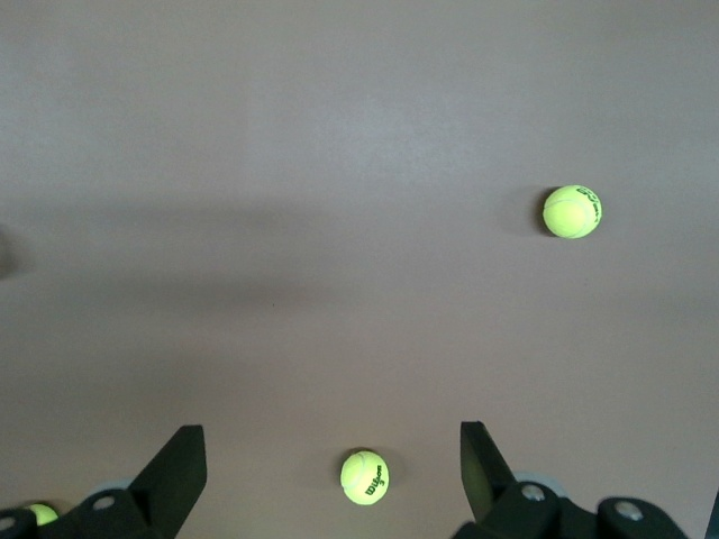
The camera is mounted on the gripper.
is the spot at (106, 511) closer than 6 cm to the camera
No
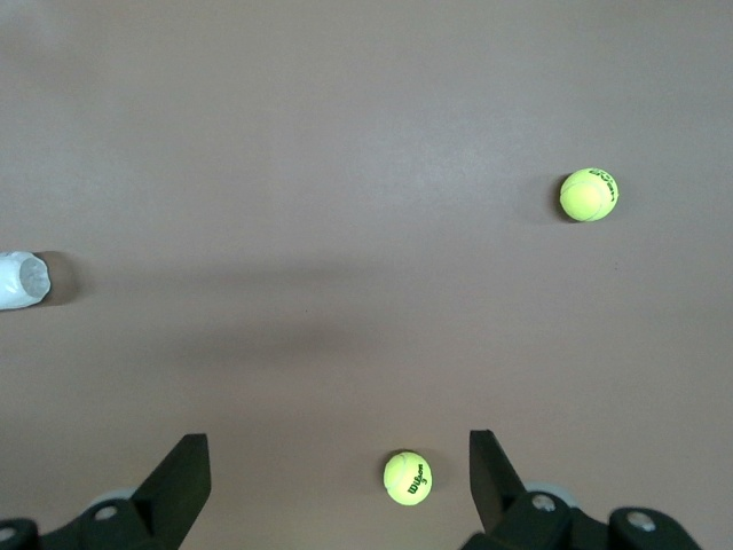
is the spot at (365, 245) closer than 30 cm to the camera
No
